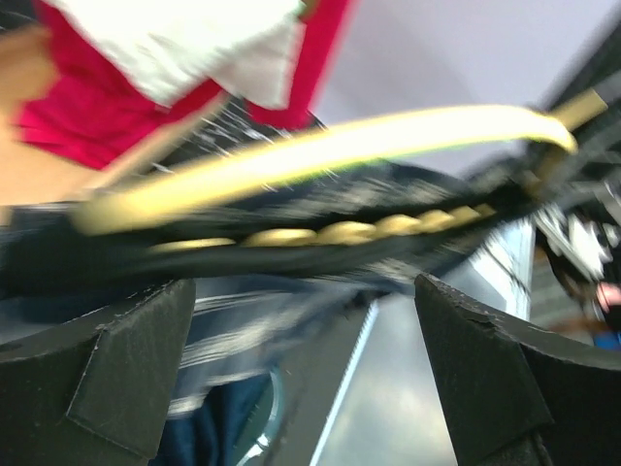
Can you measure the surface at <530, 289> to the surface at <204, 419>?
~105.0 centimetres

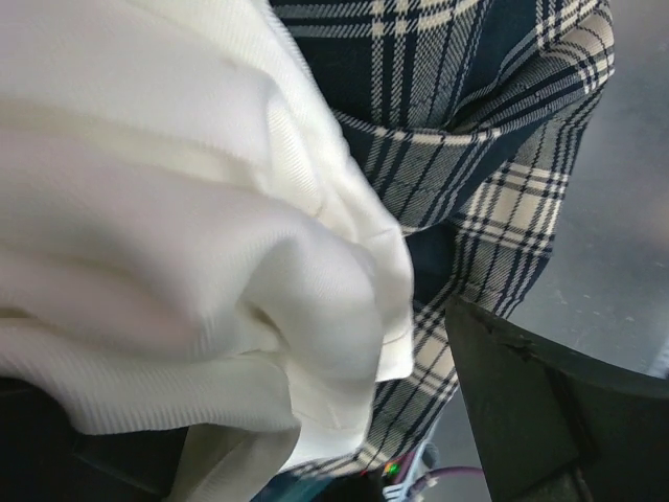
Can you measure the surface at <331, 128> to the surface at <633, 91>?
~32.4 centimetres

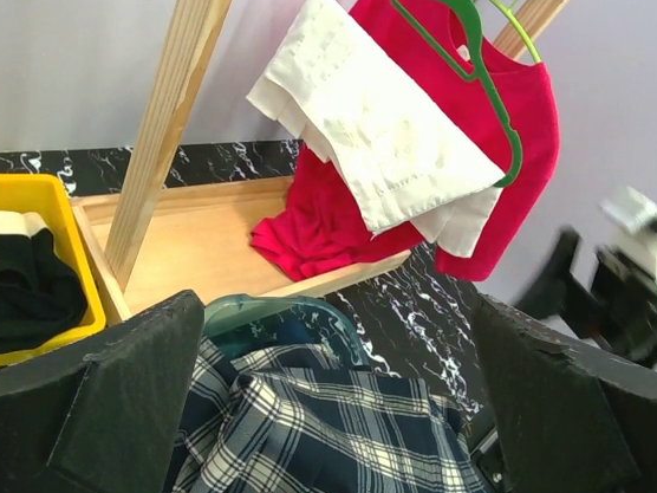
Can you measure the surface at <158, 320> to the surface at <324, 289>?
~68.2 centimetres

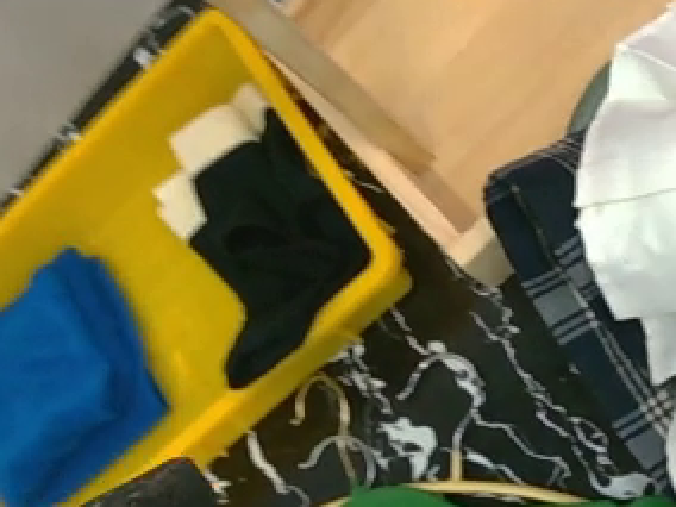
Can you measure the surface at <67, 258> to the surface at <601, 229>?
~45.9 centimetres

